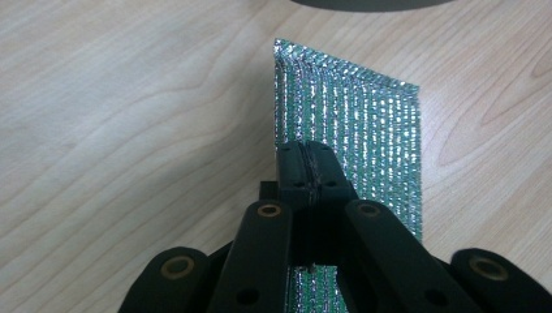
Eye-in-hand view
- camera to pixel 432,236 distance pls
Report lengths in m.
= 0.163
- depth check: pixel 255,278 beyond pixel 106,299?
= No
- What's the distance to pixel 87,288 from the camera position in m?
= 0.133
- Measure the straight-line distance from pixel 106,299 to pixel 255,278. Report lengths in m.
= 0.121
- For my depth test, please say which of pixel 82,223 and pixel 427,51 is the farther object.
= pixel 427,51
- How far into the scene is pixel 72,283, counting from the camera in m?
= 0.132
